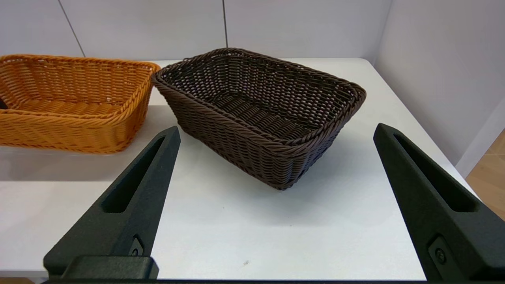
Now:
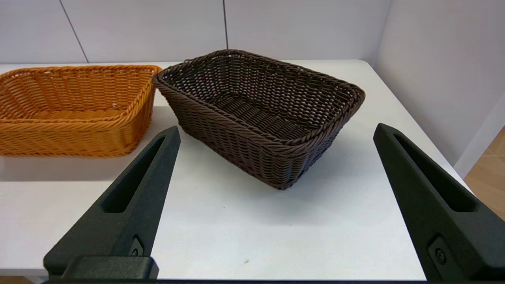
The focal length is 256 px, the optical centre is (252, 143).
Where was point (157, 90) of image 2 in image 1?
[154, 88]
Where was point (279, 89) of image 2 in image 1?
[279, 88]
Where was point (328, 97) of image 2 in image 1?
[328, 96]
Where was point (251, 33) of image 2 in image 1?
[251, 31]
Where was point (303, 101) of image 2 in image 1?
[304, 100]
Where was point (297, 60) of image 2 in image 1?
[297, 58]
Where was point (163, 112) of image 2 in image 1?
[159, 111]
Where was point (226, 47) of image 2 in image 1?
[226, 45]
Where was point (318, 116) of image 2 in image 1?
[319, 115]
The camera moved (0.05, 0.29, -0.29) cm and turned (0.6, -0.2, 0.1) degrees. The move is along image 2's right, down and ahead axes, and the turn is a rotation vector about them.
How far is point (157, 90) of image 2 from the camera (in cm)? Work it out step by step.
Same point in image 1: (154, 88)
Lens distortion: small
Corrected for the turn = (154, 88) rotated by (-0.6, 0.2, -0.1) degrees = (155, 91)
Parallax in x = 155 - 157 = -2 px, too small to triangulate
Depth by eye ≈ 58.9 cm
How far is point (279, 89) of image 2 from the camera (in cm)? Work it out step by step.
Same point in image 1: (279, 88)
Lens distortion: small
Corrected for the turn = (279, 88) rotated by (-0.6, 0.2, -0.1) degrees = (280, 91)
Parallax in y = 91 - 89 = 2 px, too small to triangulate
Depth by eye ≈ 45.8 cm
